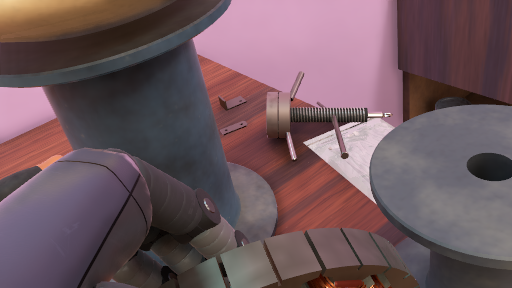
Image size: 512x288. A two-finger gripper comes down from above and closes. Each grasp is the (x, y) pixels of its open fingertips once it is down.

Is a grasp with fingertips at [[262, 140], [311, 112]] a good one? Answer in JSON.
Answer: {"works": false, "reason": "blocked"}

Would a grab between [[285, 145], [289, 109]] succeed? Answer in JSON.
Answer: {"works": true}

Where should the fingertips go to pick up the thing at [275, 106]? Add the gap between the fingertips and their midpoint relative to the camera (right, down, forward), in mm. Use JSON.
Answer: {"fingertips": [[256, 137], [305, 131]], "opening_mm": 44, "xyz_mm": [22, -9, 427]}

